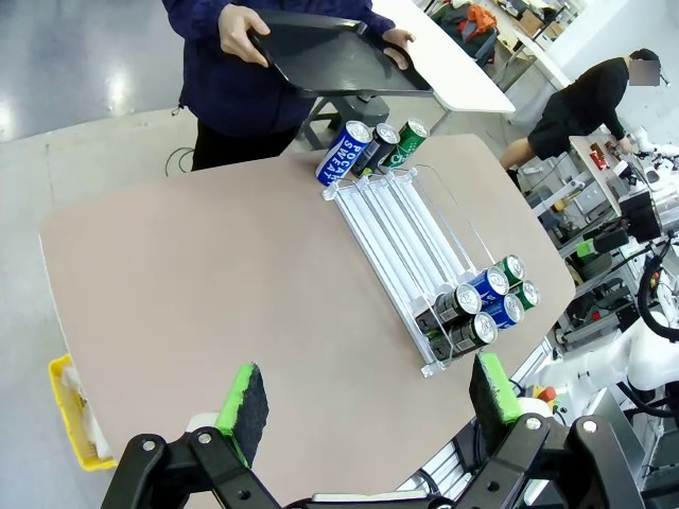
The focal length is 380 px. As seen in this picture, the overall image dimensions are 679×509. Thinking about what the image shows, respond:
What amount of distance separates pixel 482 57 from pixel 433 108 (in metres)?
0.633

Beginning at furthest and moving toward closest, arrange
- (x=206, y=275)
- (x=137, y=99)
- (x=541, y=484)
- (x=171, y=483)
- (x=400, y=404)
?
(x=137, y=99)
(x=541, y=484)
(x=400, y=404)
(x=206, y=275)
(x=171, y=483)

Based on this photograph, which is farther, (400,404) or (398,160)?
(398,160)

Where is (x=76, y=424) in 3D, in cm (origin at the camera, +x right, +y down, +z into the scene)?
(-78.3, 49.5, 88.1)

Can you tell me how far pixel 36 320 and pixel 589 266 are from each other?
3.284 m

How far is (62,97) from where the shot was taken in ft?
4.814

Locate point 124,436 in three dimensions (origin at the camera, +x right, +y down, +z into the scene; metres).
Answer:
(-0.265, 0.219, 0.388)

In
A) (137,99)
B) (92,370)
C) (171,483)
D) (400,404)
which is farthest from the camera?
(137,99)

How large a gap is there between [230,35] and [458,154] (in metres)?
0.705

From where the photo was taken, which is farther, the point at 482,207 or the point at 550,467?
the point at 482,207

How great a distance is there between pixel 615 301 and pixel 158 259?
2.753 metres

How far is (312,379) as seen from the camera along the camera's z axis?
1.766 ft

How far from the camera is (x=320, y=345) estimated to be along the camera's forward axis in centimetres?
56.9

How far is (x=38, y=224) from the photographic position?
1192mm

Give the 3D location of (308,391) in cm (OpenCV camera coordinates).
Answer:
(-4.4, 19.0, 52.7)

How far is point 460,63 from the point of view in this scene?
4.799ft

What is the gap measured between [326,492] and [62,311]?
434 millimetres

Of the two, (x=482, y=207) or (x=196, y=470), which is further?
(x=482, y=207)

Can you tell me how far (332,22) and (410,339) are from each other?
66.3 centimetres

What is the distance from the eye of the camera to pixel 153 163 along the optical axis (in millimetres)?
1570

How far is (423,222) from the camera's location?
792mm

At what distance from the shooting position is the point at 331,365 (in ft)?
1.845

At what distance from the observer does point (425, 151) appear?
0.936 metres
